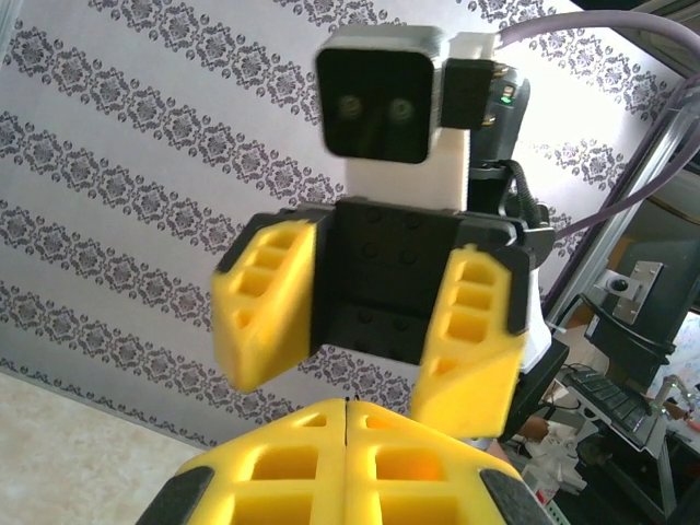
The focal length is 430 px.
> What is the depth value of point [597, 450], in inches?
136.1 in
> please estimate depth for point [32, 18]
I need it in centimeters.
63.5 cm
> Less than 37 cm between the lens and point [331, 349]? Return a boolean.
false
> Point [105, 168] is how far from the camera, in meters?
0.692 m
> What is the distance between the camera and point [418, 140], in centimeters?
15.7 cm
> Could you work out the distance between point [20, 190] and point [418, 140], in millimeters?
772 mm
